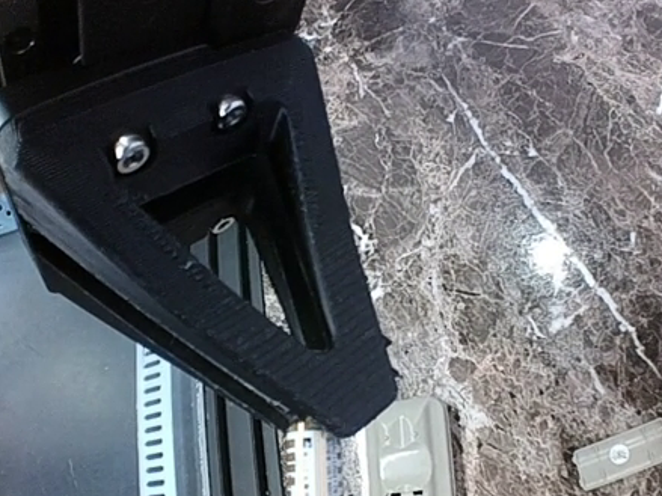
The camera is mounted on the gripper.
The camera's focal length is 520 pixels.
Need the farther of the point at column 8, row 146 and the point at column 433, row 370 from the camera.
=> The point at column 433, row 370
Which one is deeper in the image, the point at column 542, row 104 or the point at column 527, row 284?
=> The point at column 542, row 104
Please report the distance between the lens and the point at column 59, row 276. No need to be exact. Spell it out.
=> Ten centimetres
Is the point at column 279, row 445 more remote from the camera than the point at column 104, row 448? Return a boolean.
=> False
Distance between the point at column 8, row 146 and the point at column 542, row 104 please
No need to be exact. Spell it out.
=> Thirty-six centimetres
